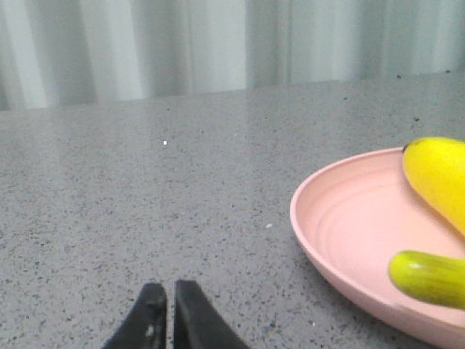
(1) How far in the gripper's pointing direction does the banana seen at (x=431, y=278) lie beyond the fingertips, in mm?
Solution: 38mm
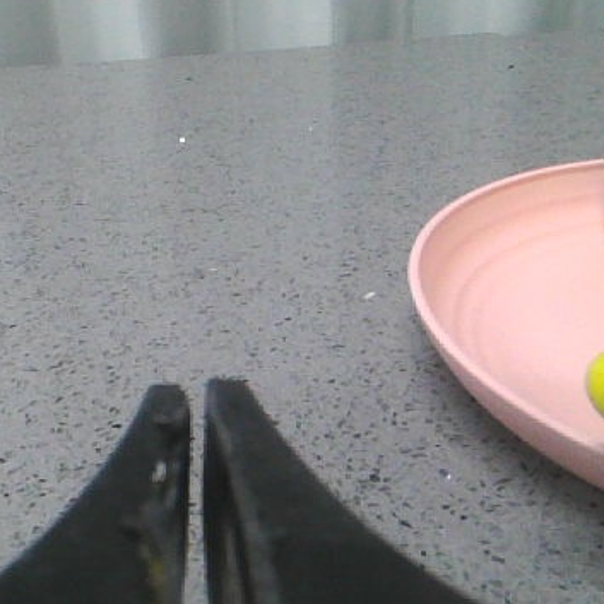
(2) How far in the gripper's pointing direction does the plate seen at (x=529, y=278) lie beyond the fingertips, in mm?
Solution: 172mm
